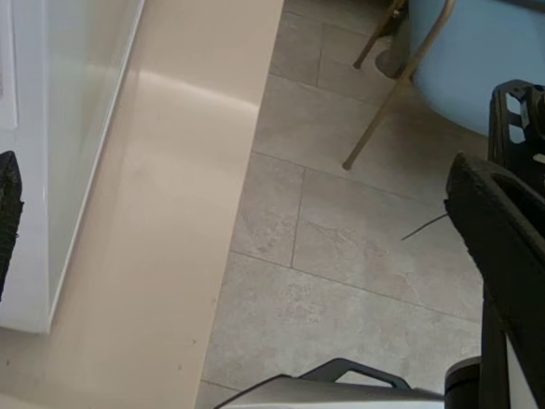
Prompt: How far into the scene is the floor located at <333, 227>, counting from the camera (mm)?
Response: Roughly 1666 mm.

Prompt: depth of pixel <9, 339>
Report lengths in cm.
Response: The depth is 30.6 cm.

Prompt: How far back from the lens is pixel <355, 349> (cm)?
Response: It's 148.1 cm away.

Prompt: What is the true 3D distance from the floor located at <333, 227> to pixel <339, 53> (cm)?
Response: 71.2 cm

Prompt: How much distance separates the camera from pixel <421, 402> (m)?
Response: Looks like 1.113 m.

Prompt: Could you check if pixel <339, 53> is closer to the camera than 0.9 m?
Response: No.

